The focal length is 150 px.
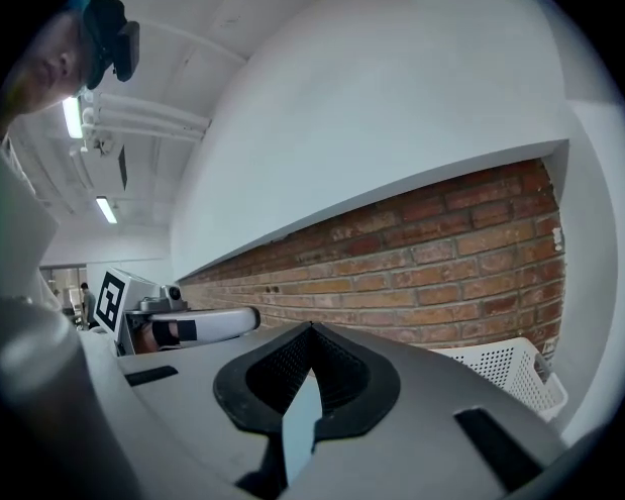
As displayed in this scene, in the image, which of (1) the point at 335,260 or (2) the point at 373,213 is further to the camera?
(1) the point at 335,260

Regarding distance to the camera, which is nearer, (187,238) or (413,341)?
(413,341)

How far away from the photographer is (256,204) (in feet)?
1.82

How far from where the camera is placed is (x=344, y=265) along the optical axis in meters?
0.50

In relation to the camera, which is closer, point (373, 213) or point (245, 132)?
point (373, 213)

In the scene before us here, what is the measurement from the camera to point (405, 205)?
1.242 ft

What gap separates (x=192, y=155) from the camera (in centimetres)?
147.2

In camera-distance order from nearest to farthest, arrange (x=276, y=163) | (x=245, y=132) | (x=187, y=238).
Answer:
(x=276, y=163), (x=245, y=132), (x=187, y=238)

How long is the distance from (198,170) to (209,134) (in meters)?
0.35

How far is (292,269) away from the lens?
650mm

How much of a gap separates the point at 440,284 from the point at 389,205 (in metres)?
0.26

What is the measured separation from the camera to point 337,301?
0.52m

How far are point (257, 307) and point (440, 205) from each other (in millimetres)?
952

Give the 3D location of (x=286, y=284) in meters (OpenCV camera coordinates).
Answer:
(-0.120, 0.157, 0.679)

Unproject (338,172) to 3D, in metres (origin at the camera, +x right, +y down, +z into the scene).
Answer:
(0.064, -0.190, 0.346)

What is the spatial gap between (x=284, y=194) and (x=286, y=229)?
119mm

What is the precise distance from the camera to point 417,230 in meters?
0.36

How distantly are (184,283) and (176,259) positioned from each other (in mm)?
616

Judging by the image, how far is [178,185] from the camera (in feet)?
6.95

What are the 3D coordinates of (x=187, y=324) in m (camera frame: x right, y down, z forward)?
(-0.110, 0.066, 0.103)

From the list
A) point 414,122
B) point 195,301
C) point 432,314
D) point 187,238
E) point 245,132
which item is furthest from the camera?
point 195,301

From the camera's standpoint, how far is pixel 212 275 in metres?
1.31

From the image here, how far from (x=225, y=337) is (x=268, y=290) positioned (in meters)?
0.68
